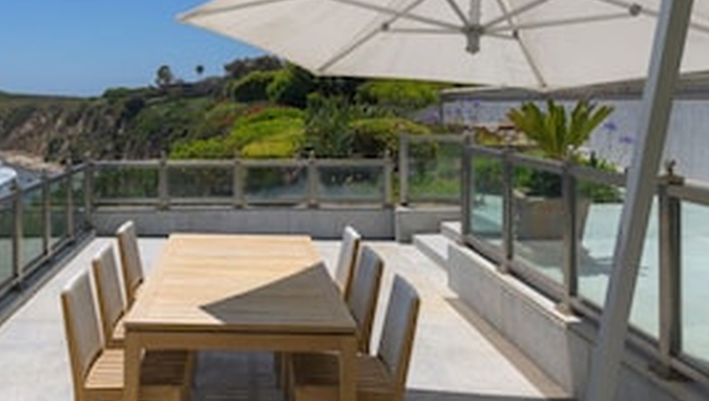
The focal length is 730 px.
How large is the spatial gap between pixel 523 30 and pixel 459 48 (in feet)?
1.96

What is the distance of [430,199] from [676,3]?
7.98 m

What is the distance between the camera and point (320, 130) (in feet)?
40.2

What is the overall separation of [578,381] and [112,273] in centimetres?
277

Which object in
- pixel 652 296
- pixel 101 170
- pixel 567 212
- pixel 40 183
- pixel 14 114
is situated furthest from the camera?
pixel 14 114

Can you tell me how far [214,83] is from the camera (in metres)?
51.7

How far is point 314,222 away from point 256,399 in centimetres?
587

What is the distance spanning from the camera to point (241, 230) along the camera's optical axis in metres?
9.84

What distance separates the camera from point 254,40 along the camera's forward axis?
4.69m

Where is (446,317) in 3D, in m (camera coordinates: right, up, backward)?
(0.70, -0.94, -6.35)

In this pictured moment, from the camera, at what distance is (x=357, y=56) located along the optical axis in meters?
5.25

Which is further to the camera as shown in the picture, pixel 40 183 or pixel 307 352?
pixel 40 183

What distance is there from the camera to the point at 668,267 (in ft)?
12.4

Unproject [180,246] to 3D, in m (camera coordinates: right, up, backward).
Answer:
(-1.19, -0.31, -4.85)

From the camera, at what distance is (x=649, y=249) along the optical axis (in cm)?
387

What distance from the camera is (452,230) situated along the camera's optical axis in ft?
26.0

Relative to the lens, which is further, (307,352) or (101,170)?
(101,170)

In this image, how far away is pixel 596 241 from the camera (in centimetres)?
464

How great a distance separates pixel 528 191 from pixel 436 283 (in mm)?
2328

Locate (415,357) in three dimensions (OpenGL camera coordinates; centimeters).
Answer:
(37, -107, -532)

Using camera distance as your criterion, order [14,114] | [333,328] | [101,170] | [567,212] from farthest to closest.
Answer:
[14,114], [101,170], [567,212], [333,328]

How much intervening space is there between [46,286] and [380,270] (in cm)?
405

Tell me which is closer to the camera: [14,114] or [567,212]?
[567,212]
